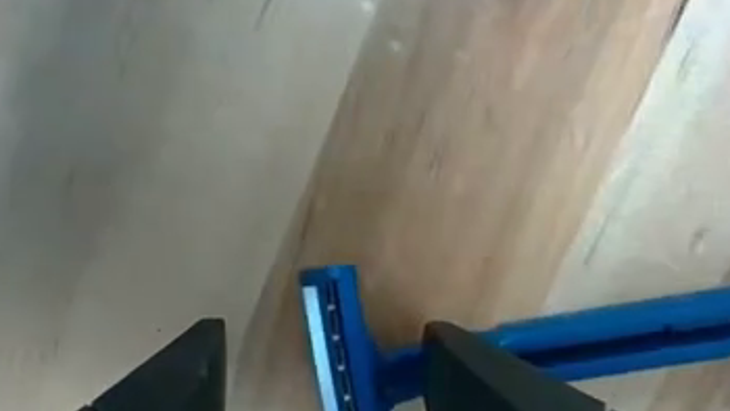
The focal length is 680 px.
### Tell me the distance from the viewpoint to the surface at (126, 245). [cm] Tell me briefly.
Depth: 10.2 cm.

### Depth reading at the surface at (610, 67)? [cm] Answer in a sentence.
It's about 11.1 cm away.

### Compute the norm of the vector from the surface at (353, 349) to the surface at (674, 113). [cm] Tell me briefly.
Estimated: 6.2 cm.

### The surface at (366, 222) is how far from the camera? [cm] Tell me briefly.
Close to 10.8 cm.

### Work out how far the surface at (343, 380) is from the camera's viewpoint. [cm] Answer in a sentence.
Its depth is about 10.4 cm.

